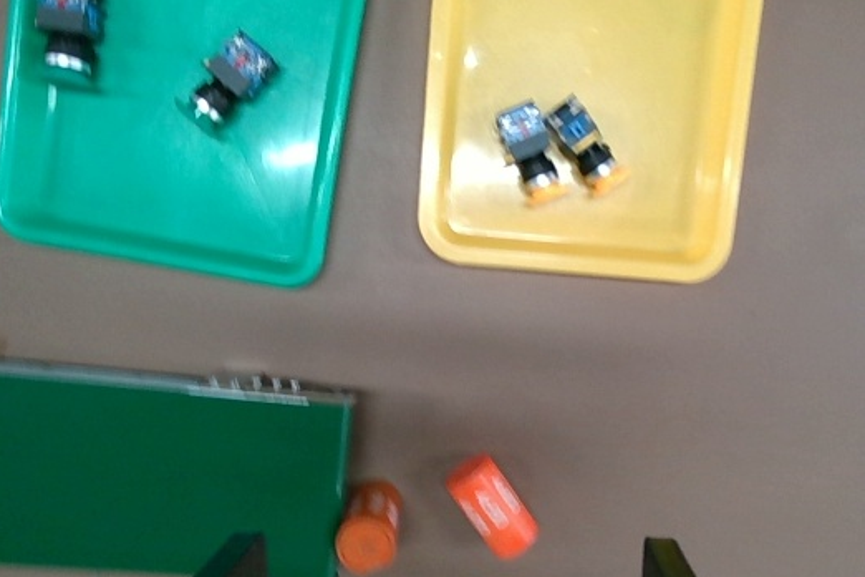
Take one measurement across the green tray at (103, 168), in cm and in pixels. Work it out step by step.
True span ≈ 25.6 cm
Edges: (8, 56), (347, 105)
Span in pixels = √((347 − 8)² + (105 − 56)²) = 343 px
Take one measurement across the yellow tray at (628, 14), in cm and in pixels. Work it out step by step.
True span ≈ 26.9 cm
Edges: (427, 80), (750, 102)
Span in pixels = √((750 − 427)² + (102 − 80)²) = 324 px
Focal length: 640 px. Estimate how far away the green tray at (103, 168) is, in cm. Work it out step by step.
Depth = focal length × true span / span in pixels = 640 × 25.6 / 343 = 47.8 cm
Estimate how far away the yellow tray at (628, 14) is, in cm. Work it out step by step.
Depth = focal length × true span / span in pixels = 640 × 26.9 / 324 = 53.1 cm
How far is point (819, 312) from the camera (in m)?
0.587
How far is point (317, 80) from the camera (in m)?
0.523
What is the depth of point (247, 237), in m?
0.533
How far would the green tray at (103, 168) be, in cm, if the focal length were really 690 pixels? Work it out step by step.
Depth = focal length × true span / span in pixels = 690 × 25.6 / 343 = 51.5 cm
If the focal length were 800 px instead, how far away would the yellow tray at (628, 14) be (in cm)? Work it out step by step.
Depth = focal length × true span / span in pixels = 800 × 26.9 / 324 = 66.4 cm
